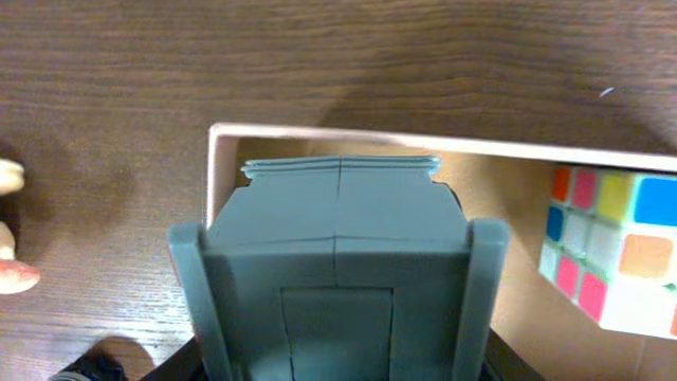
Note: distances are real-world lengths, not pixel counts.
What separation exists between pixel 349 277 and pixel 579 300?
13.3 centimetres

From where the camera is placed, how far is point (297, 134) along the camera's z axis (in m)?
0.18

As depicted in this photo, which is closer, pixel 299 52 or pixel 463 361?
pixel 463 361

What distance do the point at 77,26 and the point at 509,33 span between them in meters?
0.24

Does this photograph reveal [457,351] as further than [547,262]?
No

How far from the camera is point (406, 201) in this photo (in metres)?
0.07

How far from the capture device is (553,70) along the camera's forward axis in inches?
6.46

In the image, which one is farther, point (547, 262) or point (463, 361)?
point (547, 262)

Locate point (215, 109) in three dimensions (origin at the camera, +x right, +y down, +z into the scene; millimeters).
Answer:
(-69, -46, 197)

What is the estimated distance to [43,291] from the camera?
0.779 feet

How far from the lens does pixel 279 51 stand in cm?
18.6

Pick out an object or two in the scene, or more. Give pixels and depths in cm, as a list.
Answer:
- colour cube (607, 243): 12.6 cm

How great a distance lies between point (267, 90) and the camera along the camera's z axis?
190mm

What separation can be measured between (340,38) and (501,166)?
0.349ft

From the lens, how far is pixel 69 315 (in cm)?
23.7

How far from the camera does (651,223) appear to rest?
0.384ft

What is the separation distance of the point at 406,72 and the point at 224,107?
103 mm

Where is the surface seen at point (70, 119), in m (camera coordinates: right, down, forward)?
(-0.167, -0.044, 0.214)
